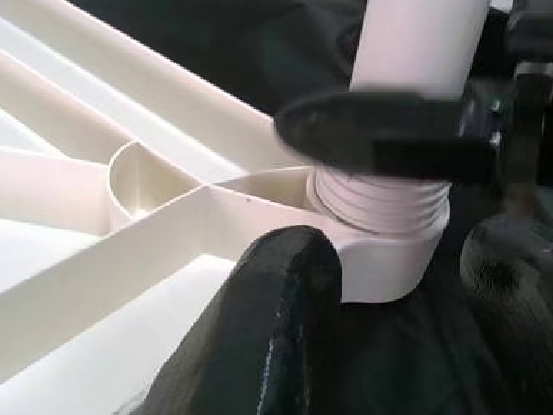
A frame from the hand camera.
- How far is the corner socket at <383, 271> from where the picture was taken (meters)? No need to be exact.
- Approximately 0.22 m.
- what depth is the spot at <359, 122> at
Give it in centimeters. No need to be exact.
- Approximately 17 cm.
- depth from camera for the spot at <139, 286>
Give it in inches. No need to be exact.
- Approximately 7 in.
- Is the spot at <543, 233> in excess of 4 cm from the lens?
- Yes.
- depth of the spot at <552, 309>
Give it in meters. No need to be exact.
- Approximately 0.06 m.
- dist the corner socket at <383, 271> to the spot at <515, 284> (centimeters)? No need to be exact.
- Approximately 14 cm.
